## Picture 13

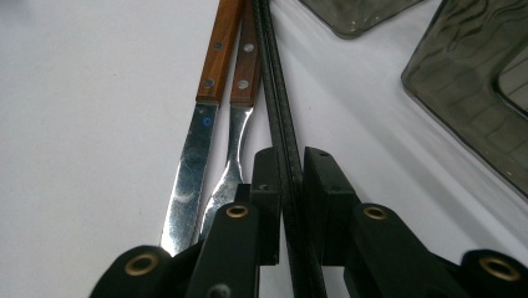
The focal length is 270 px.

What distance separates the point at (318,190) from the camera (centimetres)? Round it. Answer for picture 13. 8
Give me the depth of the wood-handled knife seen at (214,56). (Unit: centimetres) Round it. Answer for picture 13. 16
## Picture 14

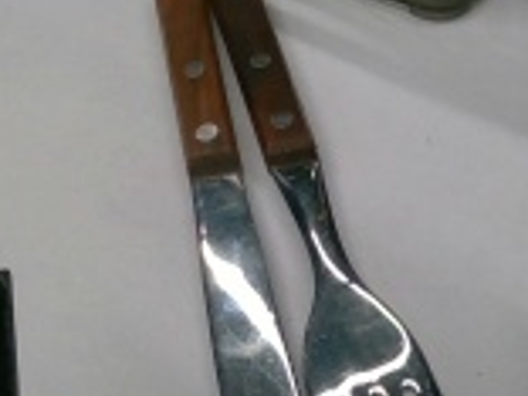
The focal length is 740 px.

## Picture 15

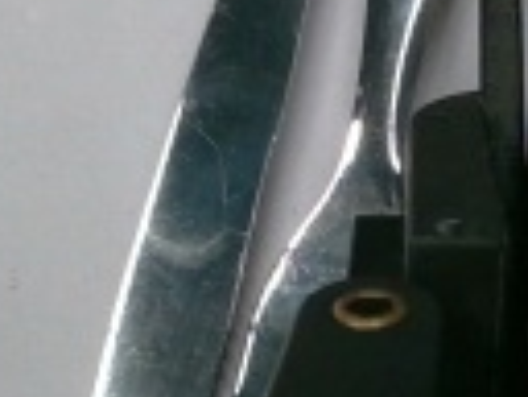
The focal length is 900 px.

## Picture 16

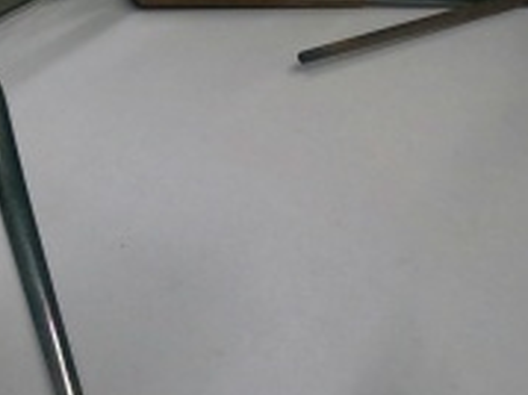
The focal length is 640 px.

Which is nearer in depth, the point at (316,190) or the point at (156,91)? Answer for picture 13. point at (316,190)
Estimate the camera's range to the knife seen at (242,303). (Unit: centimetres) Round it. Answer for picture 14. 16
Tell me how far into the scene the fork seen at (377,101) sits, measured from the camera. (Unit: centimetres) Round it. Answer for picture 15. 12
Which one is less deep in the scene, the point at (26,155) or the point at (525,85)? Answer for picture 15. point at (525,85)
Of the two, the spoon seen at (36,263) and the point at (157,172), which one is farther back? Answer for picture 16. point at (157,172)
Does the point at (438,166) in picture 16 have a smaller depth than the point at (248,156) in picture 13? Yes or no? No
